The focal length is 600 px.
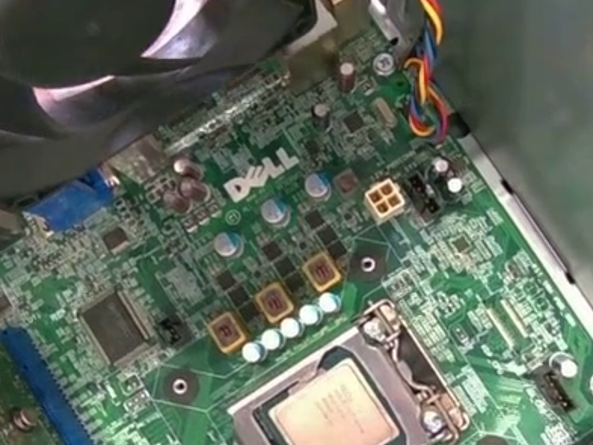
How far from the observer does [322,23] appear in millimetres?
187

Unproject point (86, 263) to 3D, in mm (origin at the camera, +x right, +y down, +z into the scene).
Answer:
(-72, 14, 212)

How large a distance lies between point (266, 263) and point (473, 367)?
79 mm

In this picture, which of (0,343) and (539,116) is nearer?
(539,116)

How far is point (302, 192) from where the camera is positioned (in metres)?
0.21

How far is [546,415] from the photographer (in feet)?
0.62

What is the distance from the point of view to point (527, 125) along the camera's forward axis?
0.17 meters

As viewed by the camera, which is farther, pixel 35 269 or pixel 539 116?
pixel 35 269

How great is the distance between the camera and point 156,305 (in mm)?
207

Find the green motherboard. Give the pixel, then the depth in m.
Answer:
(171, 353), 0.204 m

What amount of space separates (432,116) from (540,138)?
0.05 metres

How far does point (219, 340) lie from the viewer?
197 millimetres

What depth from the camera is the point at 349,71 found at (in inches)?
8.08

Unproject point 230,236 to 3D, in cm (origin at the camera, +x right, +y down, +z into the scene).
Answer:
(-2.2, 0.5, 20.3)

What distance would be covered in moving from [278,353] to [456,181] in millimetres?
82

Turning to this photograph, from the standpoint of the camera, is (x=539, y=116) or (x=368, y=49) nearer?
(x=539, y=116)

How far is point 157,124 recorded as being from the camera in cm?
16.5

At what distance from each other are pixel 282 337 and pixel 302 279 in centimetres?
2.1
